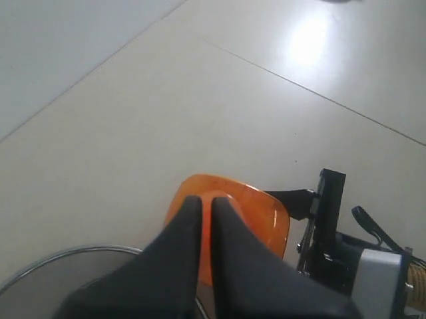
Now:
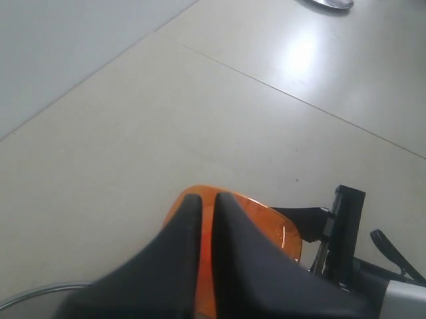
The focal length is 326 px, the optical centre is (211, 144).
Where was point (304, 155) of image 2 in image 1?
[302, 139]
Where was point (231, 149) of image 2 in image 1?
[235, 133]
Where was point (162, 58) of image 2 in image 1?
[172, 46]
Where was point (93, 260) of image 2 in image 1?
[114, 228]
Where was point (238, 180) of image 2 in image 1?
[241, 161]
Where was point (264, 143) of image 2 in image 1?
[266, 128]
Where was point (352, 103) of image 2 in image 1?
[351, 89]
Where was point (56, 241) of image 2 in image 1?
[82, 212]
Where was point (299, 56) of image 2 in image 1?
[303, 43]
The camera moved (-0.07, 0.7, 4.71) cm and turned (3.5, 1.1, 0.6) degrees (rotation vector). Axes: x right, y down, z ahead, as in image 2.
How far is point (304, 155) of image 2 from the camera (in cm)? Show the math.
Match in image 1: (302, 139)
Lens distortion: small
Corrected for the turn = (302, 139) rotated by (-3.5, -1.1, -0.6) degrees = (295, 158)
Shift in x = 295 - 304 = -9 px, too small to triangulate
Depth by eye ≈ 52.6 cm
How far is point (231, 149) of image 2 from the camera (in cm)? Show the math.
Match in image 1: (235, 133)
Lens distortion: small
Corrected for the turn = (235, 133) rotated by (-3.5, -1.1, -0.6) degrees = (229, 153)
Shift in y = 153 - 149 = 4 px, too small to triangulate
Depth by eye ≈ 50.1 cm
